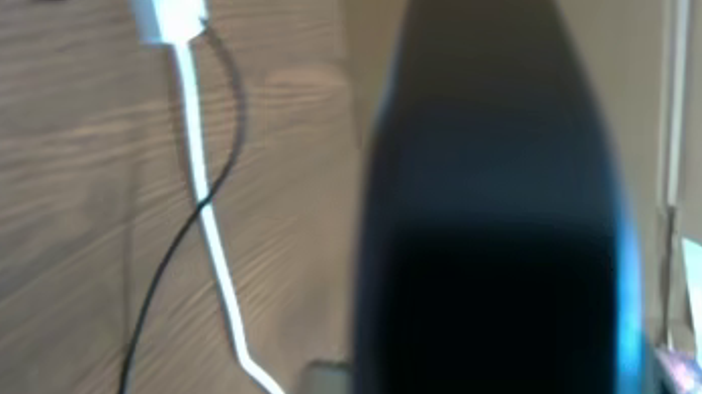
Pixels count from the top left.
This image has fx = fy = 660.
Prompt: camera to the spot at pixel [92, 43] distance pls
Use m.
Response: approximately 0.488 m

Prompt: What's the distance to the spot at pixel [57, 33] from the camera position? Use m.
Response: approximately 0.460 m

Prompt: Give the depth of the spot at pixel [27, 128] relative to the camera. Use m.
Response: approximately 0.434 m

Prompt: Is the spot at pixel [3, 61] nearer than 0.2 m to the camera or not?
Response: nope

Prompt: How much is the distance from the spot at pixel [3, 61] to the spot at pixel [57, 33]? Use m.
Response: approximately 0.050 m

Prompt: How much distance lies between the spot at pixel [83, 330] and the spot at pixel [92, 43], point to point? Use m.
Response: approximately 0.198 m

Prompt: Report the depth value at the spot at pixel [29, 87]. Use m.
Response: approximately 0.437 m

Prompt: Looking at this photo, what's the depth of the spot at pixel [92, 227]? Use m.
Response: approximately 0.479 m

